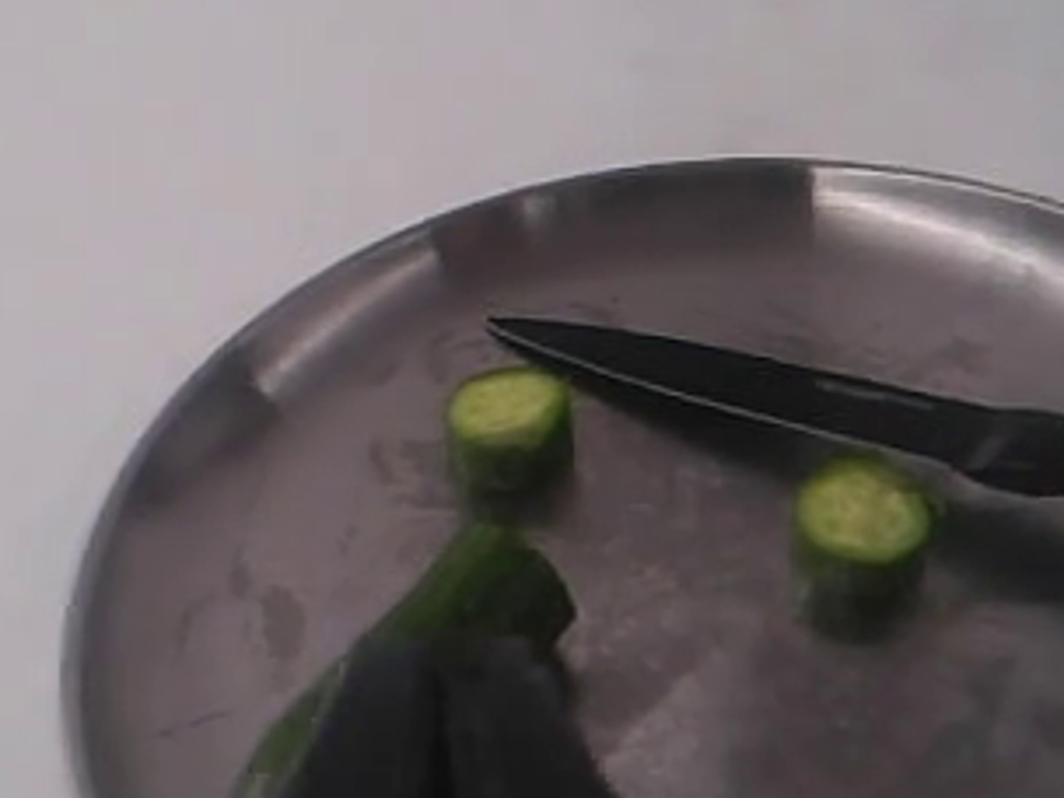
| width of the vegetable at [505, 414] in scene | 26 mm |
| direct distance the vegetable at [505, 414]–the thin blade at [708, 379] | 47 mm |
